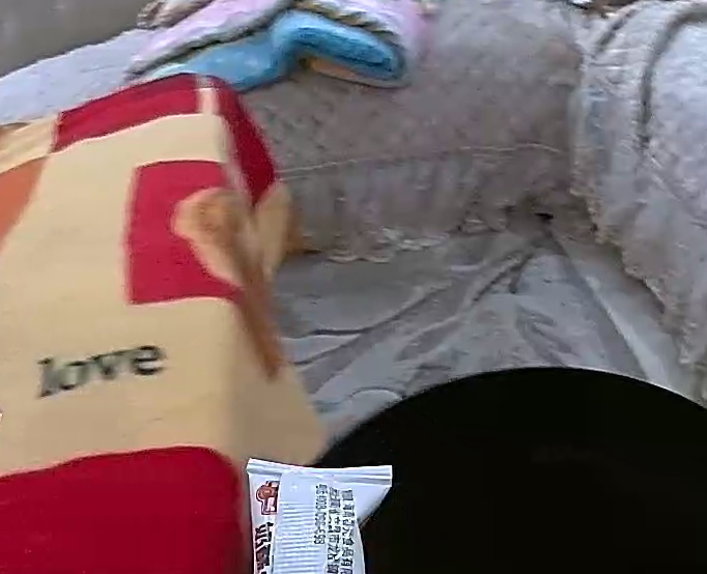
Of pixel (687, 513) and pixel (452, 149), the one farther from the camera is pixel (452, 149).
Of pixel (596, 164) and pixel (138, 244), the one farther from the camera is pixel (596, 164).
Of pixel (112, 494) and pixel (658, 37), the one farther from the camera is pixel (658, 37).
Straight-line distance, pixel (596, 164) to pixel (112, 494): 101.0 centimetres.
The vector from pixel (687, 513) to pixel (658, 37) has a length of 94.9 centimetres.
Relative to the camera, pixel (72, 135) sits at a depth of 50.3 centimetres.
